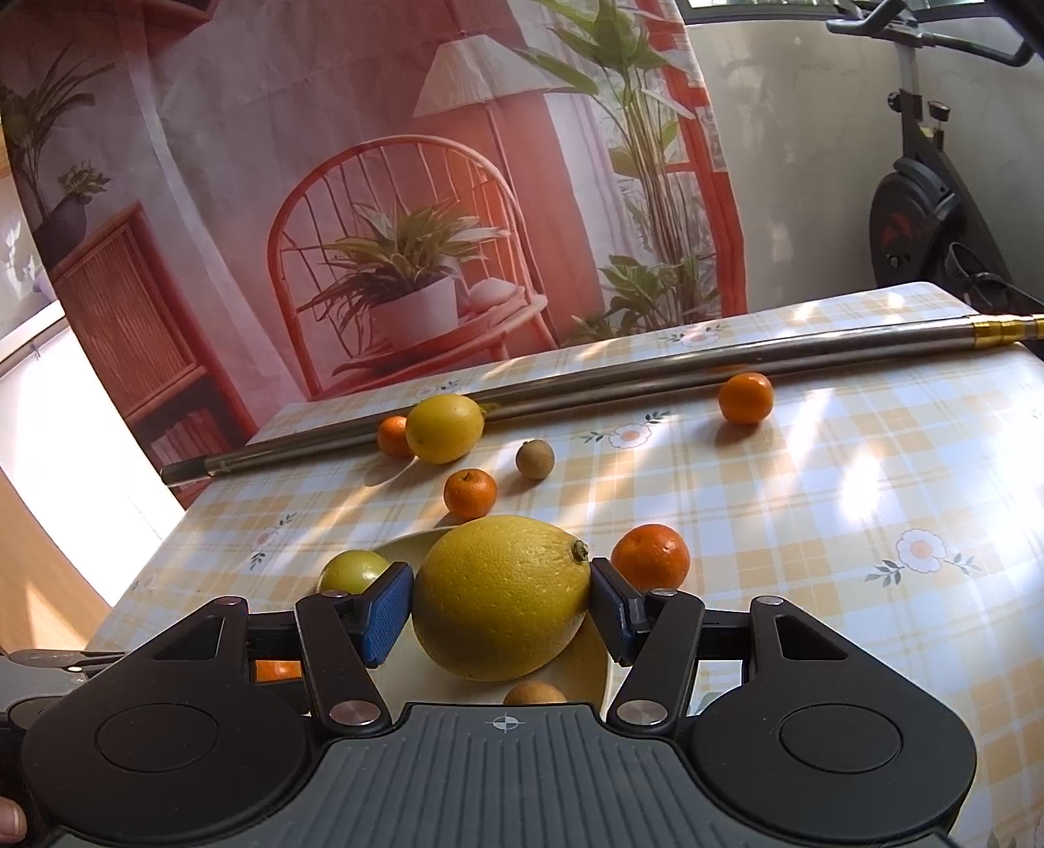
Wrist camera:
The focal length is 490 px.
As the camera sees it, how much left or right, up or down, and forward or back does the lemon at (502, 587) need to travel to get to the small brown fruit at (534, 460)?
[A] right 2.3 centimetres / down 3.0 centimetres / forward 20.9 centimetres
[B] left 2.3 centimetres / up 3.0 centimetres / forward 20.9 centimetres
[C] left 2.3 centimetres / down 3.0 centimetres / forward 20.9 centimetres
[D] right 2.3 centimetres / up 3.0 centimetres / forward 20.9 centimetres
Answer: D
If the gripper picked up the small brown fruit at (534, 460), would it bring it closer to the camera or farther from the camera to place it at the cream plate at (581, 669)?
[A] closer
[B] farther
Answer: A
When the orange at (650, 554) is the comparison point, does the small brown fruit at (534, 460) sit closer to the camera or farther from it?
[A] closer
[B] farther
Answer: B
